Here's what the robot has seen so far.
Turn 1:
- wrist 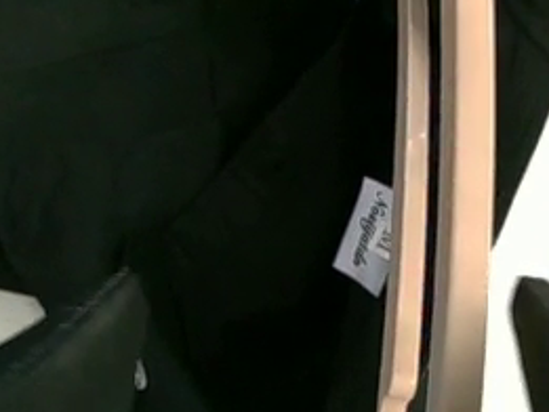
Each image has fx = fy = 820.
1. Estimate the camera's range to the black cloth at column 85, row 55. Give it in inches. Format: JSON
{"result_in": 13.4}
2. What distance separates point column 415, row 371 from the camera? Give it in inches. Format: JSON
{"result_in": 7.8}
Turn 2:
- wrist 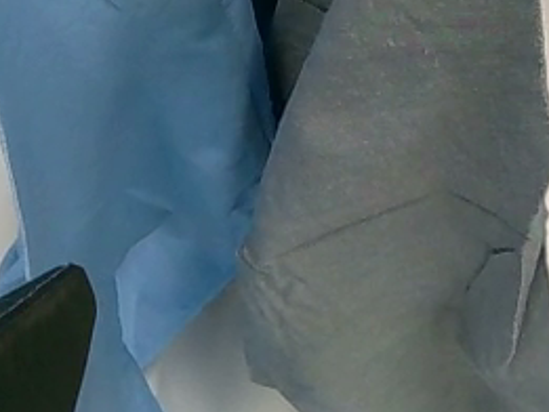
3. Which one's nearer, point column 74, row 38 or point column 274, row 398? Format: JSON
{"result": "point column 74, row 38"}
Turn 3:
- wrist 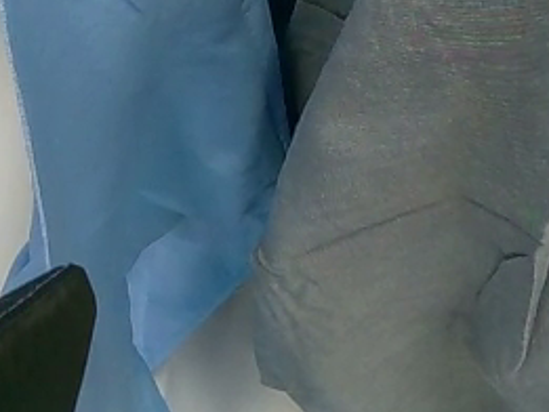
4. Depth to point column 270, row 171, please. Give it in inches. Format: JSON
{"result_in": 13.3}
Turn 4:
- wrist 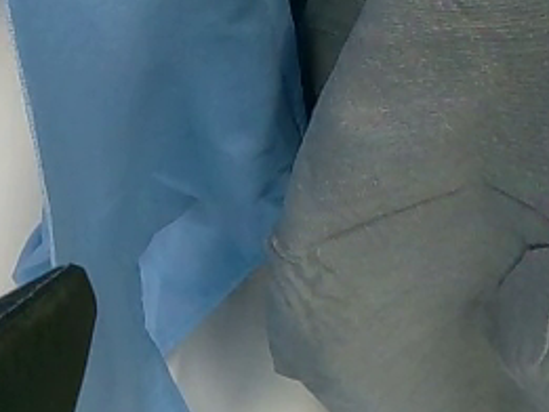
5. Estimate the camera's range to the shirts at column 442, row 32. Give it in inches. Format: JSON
{"result_in": 7.3}
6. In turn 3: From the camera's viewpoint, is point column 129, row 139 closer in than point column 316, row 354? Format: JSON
{"result": true}
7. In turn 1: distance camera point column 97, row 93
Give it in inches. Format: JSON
{"result_in": 13.5}
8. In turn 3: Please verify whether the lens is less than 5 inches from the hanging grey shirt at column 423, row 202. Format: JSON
{"result": false}
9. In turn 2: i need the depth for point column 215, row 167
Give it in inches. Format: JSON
{"result_in": 12.9}
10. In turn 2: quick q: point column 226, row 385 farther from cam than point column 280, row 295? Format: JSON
{"result": true}
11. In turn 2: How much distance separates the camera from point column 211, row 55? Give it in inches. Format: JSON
{"result_in": 10.8}
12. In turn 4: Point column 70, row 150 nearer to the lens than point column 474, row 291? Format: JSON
{"result": true}
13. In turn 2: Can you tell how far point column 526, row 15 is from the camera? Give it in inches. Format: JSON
{"result_in": 6.8}
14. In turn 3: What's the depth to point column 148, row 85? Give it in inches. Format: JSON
{"result_in": 10.3}
